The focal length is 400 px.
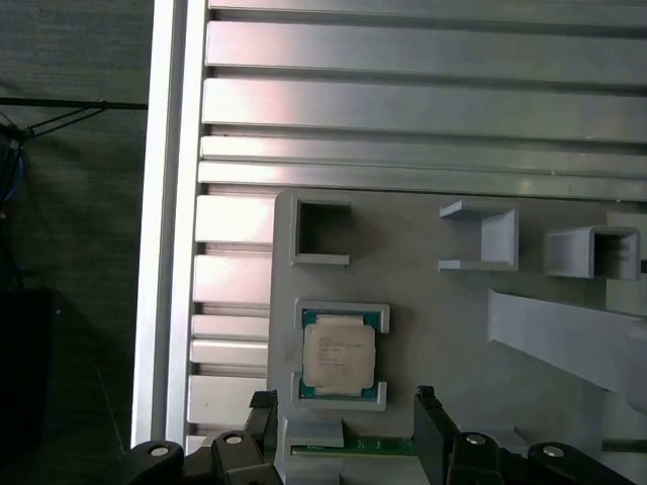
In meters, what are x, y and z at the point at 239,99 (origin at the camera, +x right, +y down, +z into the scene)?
(-0.055, -0.099, 0.268)

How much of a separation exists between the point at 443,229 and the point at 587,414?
151 mm

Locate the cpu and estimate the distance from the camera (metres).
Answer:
(340,352), 0.240 metres

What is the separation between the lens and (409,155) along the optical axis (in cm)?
26.7

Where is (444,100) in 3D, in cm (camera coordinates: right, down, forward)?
(8.2, -9.8, 26.7)

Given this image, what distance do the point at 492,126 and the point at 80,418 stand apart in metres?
1.267

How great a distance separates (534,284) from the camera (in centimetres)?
25.7

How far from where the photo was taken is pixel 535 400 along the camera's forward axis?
255 millimetres

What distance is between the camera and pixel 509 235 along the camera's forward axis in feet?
0.730

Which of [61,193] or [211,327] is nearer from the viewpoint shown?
[211,327]

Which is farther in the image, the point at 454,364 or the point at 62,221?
the point at 62,221

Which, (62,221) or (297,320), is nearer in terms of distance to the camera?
(297,320)

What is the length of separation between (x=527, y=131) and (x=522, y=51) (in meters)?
0.055

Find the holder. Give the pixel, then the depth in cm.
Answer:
[499, 238], 23.3 cm

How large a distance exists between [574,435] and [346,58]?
289mm

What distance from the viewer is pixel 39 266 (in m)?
1.113

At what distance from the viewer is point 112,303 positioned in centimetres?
110.7

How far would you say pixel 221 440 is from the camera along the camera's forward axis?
105 mm

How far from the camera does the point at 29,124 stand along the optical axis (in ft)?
3.419
